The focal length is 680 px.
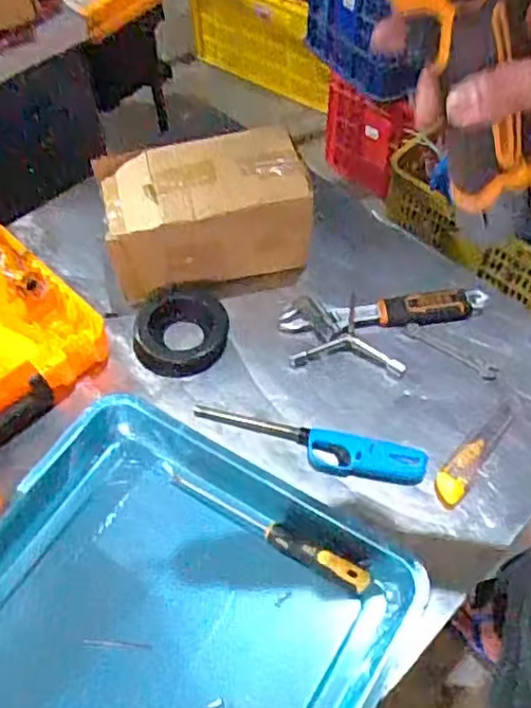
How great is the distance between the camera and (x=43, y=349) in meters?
0.807

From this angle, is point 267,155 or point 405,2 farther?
point 267,155

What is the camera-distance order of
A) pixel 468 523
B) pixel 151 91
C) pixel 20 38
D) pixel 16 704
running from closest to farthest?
pixel 16 704
pixel 468 523
pixel 20 38
pixel 151 91

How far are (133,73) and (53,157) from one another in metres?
0.298

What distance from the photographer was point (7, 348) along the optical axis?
81.6cm

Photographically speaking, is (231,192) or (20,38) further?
(20,38)

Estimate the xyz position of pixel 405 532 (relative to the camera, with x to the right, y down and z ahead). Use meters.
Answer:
(0.142, 0.182, 0.677)

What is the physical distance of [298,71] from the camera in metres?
2.197

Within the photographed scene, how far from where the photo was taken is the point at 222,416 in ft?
2.515

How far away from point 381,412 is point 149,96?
3.226 ft

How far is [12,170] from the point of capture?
1.195 m

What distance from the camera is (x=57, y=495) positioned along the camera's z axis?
2.260ft

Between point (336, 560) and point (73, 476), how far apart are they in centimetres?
28.4

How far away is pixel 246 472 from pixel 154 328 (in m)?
0.235

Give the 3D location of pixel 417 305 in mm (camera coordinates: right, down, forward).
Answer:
(185, -59, 827)

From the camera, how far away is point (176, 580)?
25.93 inches

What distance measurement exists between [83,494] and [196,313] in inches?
10.15

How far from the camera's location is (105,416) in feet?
2.343

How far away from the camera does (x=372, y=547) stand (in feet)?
2.073

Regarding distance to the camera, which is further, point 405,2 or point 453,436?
point 453,436

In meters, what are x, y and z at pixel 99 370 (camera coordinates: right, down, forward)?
(-0.189, 0.020, 0.779)

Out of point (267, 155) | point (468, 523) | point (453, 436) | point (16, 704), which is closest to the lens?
point (16, 704)

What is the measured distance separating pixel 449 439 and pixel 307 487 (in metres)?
0.175
